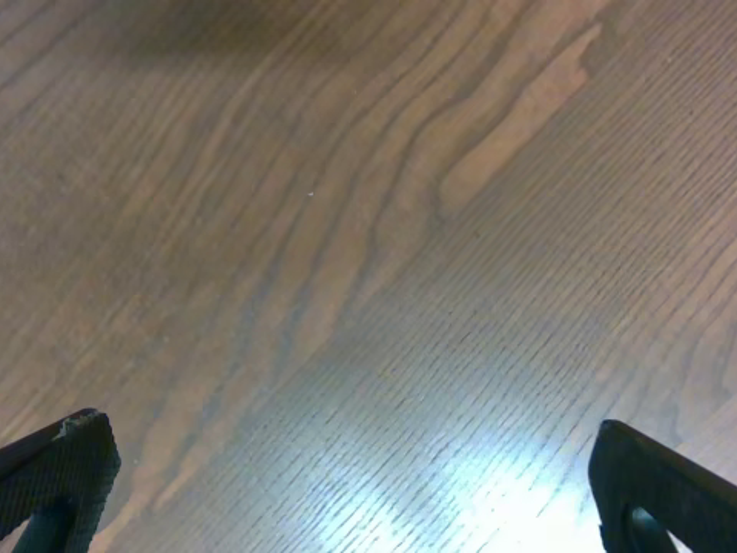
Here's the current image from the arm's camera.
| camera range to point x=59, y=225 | 25.2 cm |
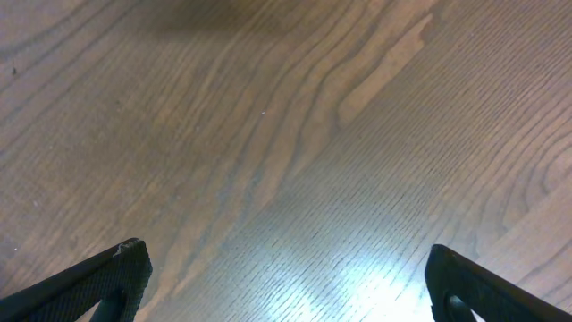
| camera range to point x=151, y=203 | 26.7 cm |
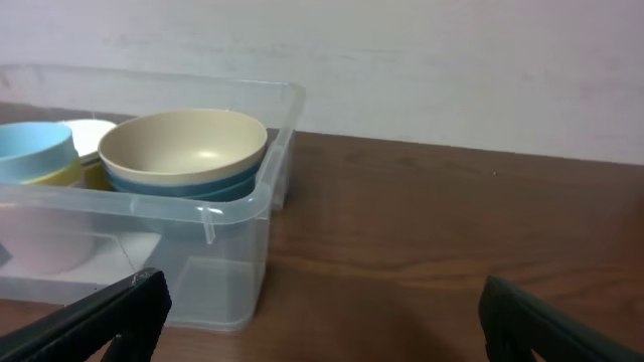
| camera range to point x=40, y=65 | 42.0 cm |
